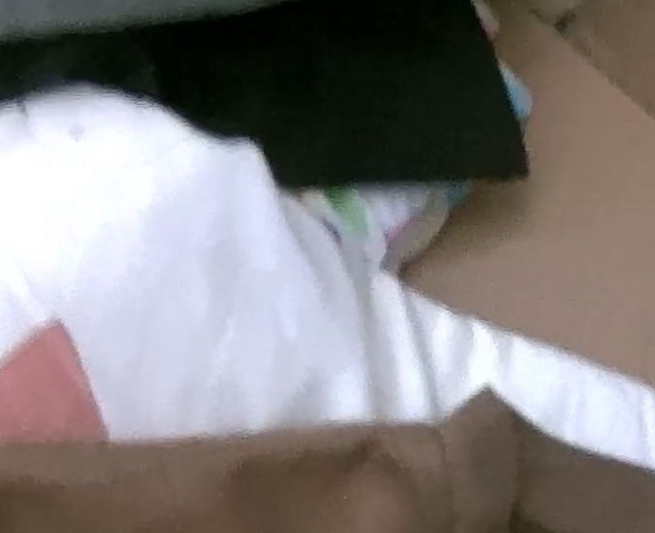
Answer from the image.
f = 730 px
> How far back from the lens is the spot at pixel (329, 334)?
Depth: 16.0 centimeters.
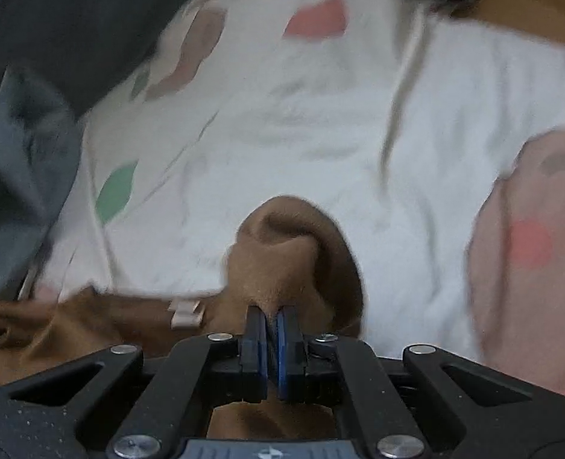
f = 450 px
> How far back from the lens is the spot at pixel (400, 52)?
Depth: 41.3 centimeters.
